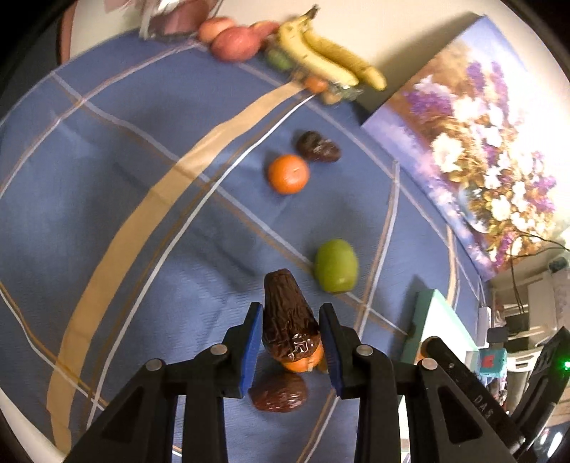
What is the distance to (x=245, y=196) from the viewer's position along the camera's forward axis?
19.2 centimetres

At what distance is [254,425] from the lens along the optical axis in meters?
0.138

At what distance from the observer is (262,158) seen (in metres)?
0.212

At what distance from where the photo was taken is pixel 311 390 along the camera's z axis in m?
0.169

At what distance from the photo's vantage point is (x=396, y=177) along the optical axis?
329 millimetres

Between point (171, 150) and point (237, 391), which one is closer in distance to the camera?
point (237, 391)

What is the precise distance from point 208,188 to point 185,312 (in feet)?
0.347

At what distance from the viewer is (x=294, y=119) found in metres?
0.253

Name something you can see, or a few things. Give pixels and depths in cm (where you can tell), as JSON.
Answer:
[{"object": "big wrinkly brown date", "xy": [287, 317], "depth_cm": 11.0}, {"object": "flower painting", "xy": [481, 160]}, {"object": "green fruit", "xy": [336, 265], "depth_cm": 18.2}, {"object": "red apple", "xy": [233, 45]}, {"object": "blue plaid cloth", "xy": [107, 214], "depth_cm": 13.1}]

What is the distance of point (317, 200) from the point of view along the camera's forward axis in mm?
230

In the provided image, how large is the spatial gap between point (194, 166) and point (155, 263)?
0.305 feet

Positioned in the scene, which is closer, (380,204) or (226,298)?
(226,298)

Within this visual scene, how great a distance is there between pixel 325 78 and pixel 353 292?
1.057 ft

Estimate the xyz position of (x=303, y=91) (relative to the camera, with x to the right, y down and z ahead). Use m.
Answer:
(0.025, -0.262, 0.291)

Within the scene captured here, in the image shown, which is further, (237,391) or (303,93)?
(303,93)

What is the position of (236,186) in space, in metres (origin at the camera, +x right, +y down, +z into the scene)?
(-0.048, -0.059, 0.191)

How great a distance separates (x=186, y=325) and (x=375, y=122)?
1.321 feet

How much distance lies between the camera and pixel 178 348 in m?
0.134
